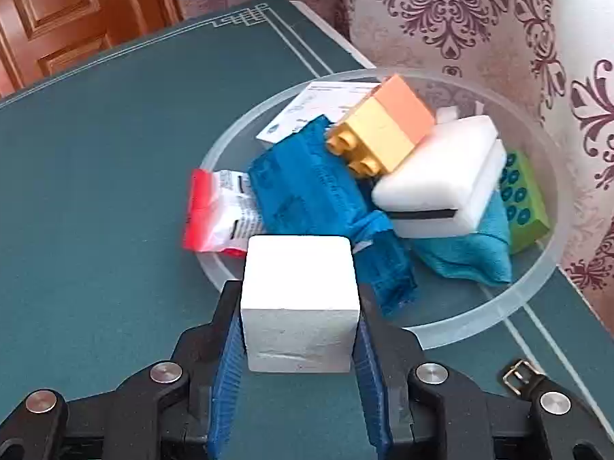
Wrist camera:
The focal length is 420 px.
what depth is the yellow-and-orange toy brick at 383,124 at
18.8 cm
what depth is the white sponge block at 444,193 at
16.8 cm
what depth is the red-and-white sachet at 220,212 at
21.2 cm
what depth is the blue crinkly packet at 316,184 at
19.2 cm
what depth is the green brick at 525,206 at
20.3 cm
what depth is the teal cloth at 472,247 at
18.9 cm
